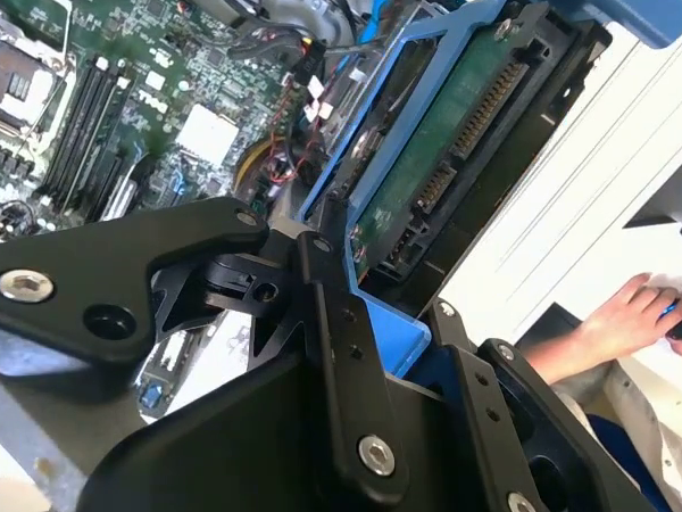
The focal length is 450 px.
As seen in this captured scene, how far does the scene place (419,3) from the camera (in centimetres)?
27.2

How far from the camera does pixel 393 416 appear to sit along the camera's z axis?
2.90 inches

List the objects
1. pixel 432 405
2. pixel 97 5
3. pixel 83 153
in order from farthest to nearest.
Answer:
pixel 83 153 → pixel 97 5 → pixel 432 405

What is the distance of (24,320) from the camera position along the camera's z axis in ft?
0.20

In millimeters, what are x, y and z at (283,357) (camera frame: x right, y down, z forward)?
(-11, 19, 86)

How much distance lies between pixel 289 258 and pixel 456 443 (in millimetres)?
58

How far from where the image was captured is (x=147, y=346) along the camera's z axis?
2.67 inches

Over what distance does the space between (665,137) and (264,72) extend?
0.43m

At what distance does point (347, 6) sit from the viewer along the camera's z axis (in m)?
0.32

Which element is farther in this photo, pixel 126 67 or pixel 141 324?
pixel 126 67

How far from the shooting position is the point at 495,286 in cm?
56.8

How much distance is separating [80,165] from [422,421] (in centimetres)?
45.7

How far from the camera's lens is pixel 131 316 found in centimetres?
7.0

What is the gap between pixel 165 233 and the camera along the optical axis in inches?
3.57

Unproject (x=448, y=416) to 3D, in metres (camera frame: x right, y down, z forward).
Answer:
(0.022, 0.033, 0.091)

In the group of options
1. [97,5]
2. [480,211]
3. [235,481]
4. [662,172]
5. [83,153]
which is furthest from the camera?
[662,172]

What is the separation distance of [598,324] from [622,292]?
6.6 cm

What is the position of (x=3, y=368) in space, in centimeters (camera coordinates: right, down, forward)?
(-4.7, 1.6, 6.2)

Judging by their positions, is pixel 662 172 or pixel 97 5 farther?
pixel 662 172

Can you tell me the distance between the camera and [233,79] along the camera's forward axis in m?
0.41

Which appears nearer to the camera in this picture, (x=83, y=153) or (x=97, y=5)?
(x=97, y=5)

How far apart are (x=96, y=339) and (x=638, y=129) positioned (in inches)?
21.90

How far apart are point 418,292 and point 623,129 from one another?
466 mm
